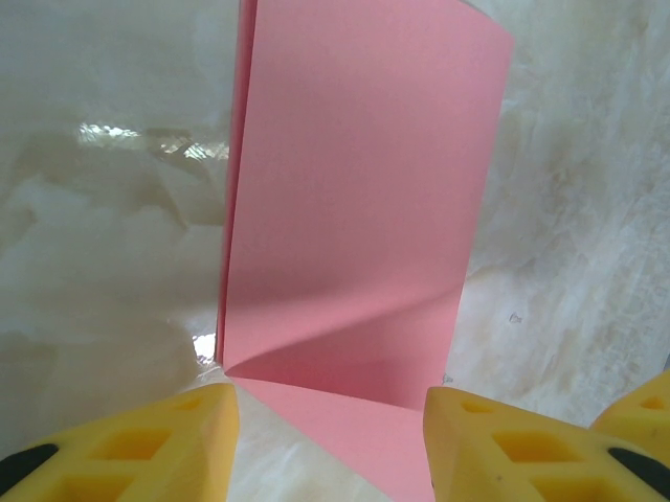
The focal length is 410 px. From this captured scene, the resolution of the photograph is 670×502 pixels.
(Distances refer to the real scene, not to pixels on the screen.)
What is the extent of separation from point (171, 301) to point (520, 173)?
0.14 m

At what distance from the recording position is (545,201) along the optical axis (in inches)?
7.31

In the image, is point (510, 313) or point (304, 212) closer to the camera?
point (304, 212)

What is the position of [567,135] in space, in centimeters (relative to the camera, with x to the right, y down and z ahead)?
(10.7, -5.3, 18.2)

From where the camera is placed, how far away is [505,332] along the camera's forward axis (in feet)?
0.65

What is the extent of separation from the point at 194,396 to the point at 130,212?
0.127ft

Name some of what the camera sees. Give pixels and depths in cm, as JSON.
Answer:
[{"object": "paper", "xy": [356, 188], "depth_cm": 11.4}]

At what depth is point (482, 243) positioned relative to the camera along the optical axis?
16.2 centimetres

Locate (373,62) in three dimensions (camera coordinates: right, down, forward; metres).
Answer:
(0.012, -0.050, 0.106)

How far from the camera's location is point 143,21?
0.07m

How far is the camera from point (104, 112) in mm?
73

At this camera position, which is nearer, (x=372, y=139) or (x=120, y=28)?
(x=120, y=28)

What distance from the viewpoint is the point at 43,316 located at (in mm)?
77

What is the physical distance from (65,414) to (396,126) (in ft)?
0.35

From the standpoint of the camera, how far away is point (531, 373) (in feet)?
0.77

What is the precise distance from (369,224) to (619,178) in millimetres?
195

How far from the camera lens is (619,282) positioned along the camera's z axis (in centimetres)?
29.0

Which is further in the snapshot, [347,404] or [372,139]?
[347,404]
